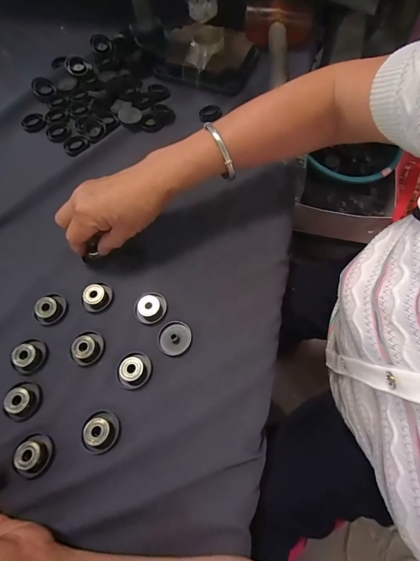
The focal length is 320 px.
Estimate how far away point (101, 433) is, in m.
0.274
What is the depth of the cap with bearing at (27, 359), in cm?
31.4
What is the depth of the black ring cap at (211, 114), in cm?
46.1
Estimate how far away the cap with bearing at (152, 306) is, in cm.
33.2
